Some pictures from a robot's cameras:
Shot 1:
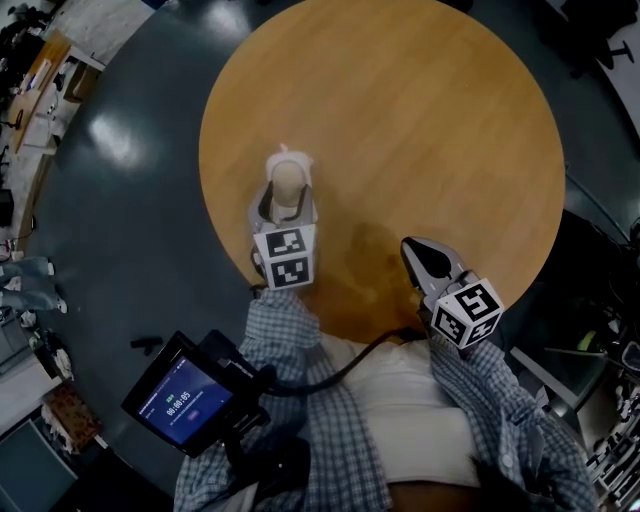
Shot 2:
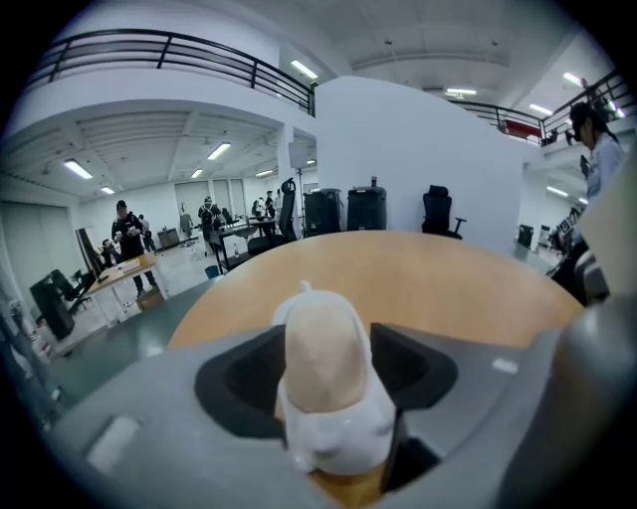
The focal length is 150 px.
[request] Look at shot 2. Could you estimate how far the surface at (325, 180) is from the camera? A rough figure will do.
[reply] 9 ft
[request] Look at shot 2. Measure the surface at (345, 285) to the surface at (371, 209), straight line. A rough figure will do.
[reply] 6 ft
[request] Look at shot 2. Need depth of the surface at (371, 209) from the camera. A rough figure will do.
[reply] 6 ft
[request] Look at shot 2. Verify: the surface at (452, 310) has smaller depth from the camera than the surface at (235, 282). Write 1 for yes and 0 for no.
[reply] 1
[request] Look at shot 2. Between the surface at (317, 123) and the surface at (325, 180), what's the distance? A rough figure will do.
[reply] 4 ft
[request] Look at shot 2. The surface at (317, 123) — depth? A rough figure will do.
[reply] 8 ft
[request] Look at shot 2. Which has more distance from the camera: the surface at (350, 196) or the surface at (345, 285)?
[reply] The surface at (350, 196)
